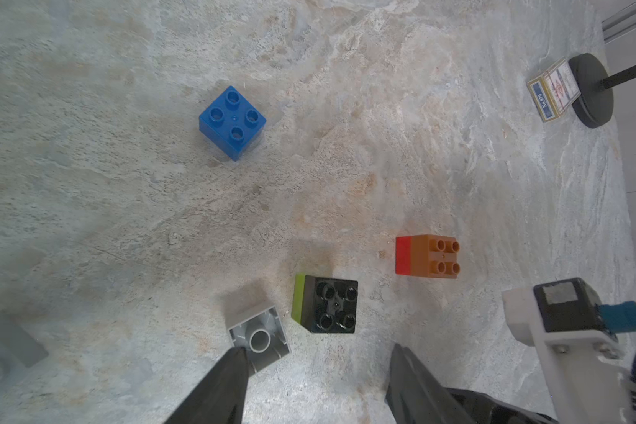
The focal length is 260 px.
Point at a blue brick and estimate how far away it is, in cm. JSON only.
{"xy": [232, 123], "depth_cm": 16.6}
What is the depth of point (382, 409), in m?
0.203
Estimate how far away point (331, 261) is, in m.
0.201
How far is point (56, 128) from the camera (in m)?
0.143
